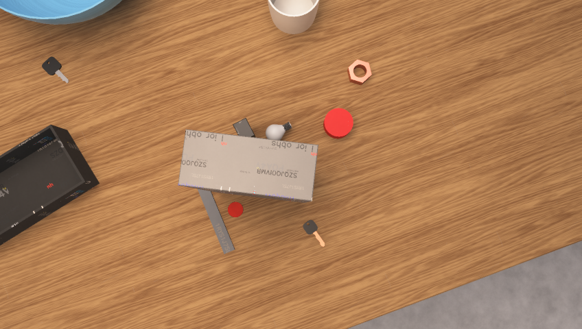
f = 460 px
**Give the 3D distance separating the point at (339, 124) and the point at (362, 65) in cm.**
10.0

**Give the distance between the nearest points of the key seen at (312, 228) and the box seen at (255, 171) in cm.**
2.7

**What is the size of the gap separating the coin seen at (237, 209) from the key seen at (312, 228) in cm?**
9.3

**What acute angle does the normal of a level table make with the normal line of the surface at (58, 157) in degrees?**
0

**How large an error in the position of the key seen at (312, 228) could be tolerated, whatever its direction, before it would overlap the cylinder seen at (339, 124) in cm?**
13.0

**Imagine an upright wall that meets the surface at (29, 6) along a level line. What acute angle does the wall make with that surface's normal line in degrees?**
51

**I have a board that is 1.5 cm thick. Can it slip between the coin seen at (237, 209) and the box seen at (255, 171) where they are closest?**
no

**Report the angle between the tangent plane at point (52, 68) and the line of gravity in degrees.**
90

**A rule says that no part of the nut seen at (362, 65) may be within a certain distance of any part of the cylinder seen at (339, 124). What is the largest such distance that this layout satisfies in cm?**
4.9

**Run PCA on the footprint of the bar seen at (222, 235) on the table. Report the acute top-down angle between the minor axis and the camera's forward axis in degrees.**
67

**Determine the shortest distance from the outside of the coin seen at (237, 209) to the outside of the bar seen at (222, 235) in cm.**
1.2

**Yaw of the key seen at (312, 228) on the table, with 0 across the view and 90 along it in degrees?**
55

